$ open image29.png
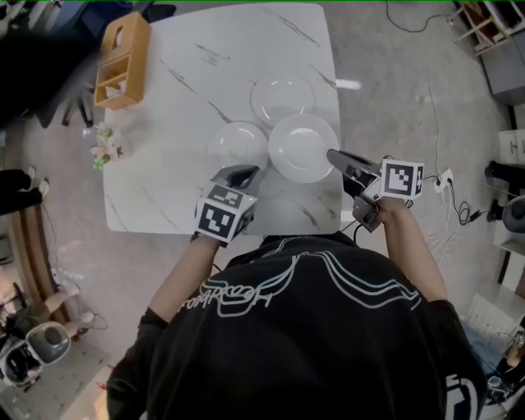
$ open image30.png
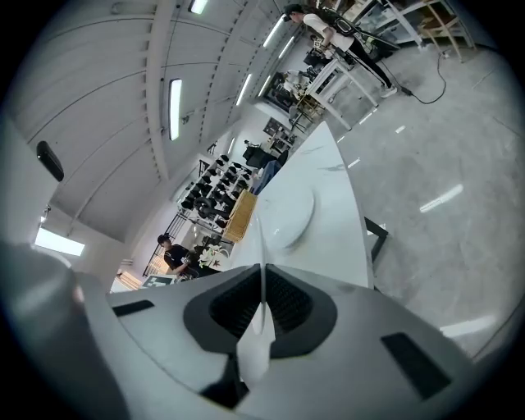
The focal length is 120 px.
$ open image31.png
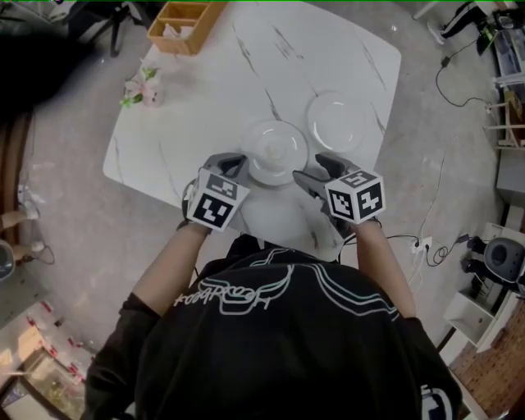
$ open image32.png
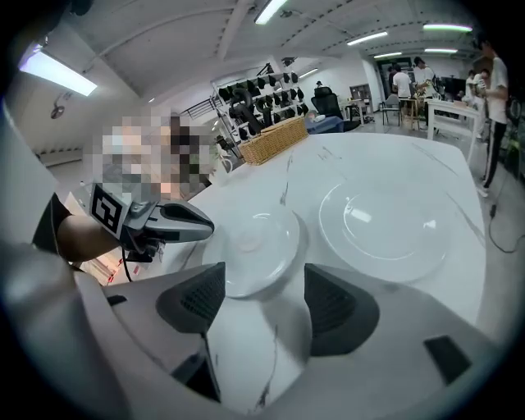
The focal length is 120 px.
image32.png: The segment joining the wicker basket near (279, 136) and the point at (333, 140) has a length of 8.1in.
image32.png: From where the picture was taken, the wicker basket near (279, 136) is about 17.9in away.
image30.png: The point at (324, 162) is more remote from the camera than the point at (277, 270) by 6.7in.
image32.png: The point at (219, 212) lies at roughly 11.8in from the camera.
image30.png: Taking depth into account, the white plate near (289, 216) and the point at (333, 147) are 7.7in apart.
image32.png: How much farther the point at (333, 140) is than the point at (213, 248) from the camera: 5.9in.
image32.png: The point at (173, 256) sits 9.4in from the camera.
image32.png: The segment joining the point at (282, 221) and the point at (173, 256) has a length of 10.3in.
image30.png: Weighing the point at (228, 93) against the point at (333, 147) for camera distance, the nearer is the point at (333, 147).
